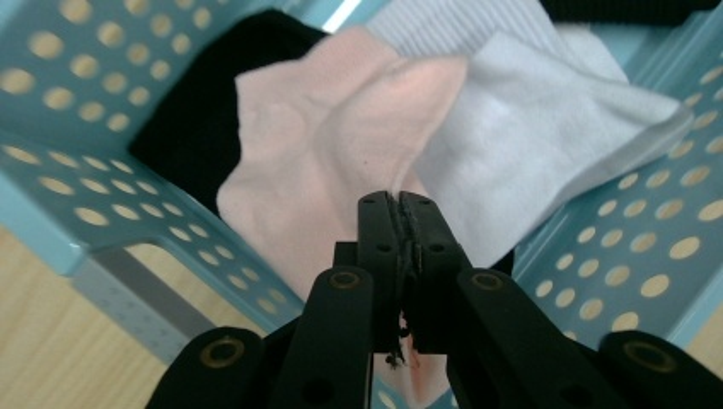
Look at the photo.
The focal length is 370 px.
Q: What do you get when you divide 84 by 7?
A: Dividing 84 by 7 gives 12.
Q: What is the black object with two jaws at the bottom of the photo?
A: It is a gripper.
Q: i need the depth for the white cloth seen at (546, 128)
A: 15.7 centimeters.
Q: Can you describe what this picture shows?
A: A black gripper reaches over a perforated plastic basket holding pink, white and black fabric items that look like socks, with a light wood-look surface underneath.
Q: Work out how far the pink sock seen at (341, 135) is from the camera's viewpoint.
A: 14.4 centimeters.
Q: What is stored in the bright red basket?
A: The basket is actually light blue, not red, and it holds items of soft fabric.
